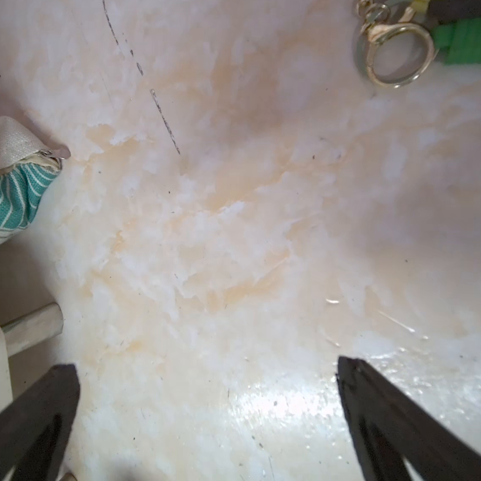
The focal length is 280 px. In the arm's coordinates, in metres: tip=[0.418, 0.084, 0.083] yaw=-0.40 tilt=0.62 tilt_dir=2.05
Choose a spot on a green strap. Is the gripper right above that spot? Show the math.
Green strap: pixel (474, 43)
Going straight down, the gripper lands at: (270, 311)
Gap right in the image: about 0.075 m
Gap up in the image: about 0.111 m
Image right, in the arm's axes = (cos(yaw), sin(yaw)) = (cos(-0.40), sin(-0.40)) = (0.921, -0.389)
Image up, in the arm's axes = (-sin(yaw), cos(yaw)) = (0.389, 0.921)
Move = gap right * image right + gap up * image up = 0.075 * (0.921, -0.389) + 0.111 * (0.389, 0.921) = (0.112, 0.073) m
New position = tip + move = (0.418, 0.084) + (0.112, 0.073) = (0.530, 0.157) m
Length of the move = sqrt(0.112^2 + 0.073^2) = 0.134 m
Lined up (within 0.02 m)? 0.134 >= 0.02, so no
